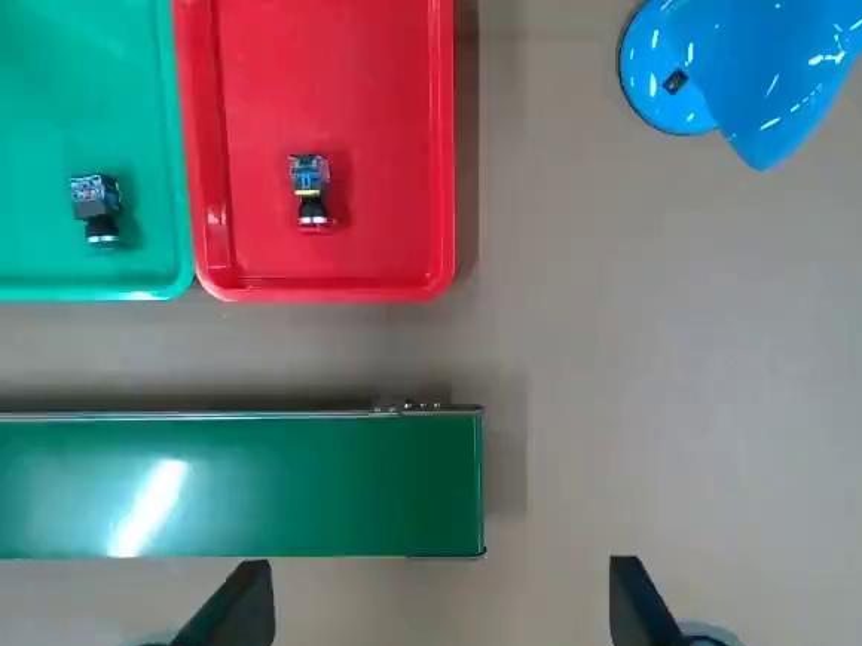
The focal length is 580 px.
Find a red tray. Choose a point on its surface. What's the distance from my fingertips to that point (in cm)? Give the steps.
Where the fingertips would meet: pixel (446, 560), depth ≈ 15.6 cm
Red tray: pixel (345, 80), depth ≈ 56.9 cm
Forward = object depth - fingertip depth = 56.9 - 15.6 = 41.3 cm
Right of the fingertips ≈ -12.3 cm
Down from the fingertips ≈ -33.2 cm
Total distance = √(forward² + right² + down²) = √(41.3² + (-12.3)² + (-33.2)²) = 54.4 cm
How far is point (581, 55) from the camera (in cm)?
56.6
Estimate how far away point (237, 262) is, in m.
0.604
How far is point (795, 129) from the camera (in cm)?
30.0
